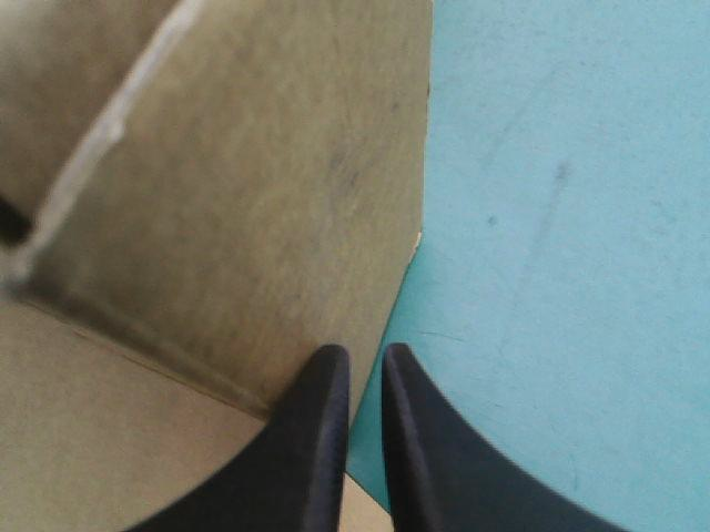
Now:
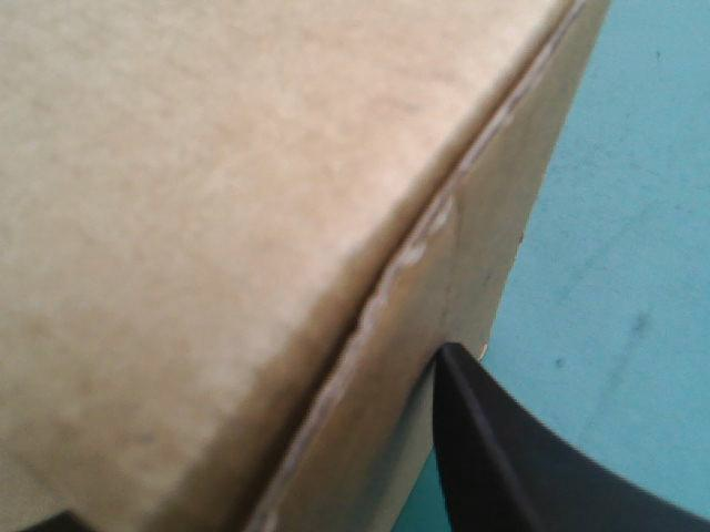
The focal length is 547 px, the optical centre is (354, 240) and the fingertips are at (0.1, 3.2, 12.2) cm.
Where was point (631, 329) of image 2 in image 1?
[555, 178]
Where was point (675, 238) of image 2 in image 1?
[583, 91]
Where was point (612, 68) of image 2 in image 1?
out of view
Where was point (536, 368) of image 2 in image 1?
[471, 229]
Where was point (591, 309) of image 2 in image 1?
[516, 168]
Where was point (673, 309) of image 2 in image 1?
[590, 154]
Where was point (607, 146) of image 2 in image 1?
[510, 19]
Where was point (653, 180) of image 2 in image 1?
[557, 42]
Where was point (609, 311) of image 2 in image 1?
[533, 167]
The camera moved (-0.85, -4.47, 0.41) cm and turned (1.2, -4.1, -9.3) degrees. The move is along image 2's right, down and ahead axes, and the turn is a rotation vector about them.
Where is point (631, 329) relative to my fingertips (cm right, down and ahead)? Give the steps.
Match in image 1: (555, 178)
Lens distortion: small
Corrected for the turn = (555, 178) rotated by (-1.2, 4.1, 9.3) degrees = (607, 225)
Parallax in y = 225 - 329 = -104 px
Pixels from centre = 225 - 240 = -15 px
Depth = (focal length · move down - pixels from centre · move ahead) / parallax = (547 · (-4.47) - (-15) · 0.41) / (-104) = (-2445.09 - (-6.15)) / (-104) = -2438.94 / (-104) = 23.5 cm
Right of the camera = (x - centre x) · depth / focal length = (631 - 354) · 23.5 / 547 = 11.9 cm
Down from the camera = (y - centre y) · depth / focal length = (329 - 240) · 23.5 / 547 = 3.8 cm
Offset = (right, down, depth) - fingertips = (11.9, 3.8, 23.5) - (0.1, 3.2, 12.2) = (11.8, 0.6, 11.3) cm
Is that point where the fingertips would close? no
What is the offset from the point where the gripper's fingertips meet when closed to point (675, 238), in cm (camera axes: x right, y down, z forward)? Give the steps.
Match in image 1: (583, 91)
Lens distortion: small
Corrected for the turn = (583, 91) rotated by (-1.2, 4.1, 9.3) degrees = (650, 141)
Parallax in y = 141 - 238 = -97 px
Pixels from centre = 141 - 240 = -99 px
Depth = (focal length · move down - pixels from centre · move ahead) / parallax = (547 · (-4.47) - (-99) · 0.41) / (-97) = (-2445.09 - (-40.59)) / (-97) = -2404.5 / (-97) = 24.8 cm
Right of the camera ≈ 14.4 cm
Down from the camera ≈ -0.1 cm
Offset = (right, down, depth) - fingertips = (14.4, -0.1, 24.8) - (0.1, 3.2, 12.2) = (14.3, -3.3, 12.6) cm
Is that point where the fingertips would close? no
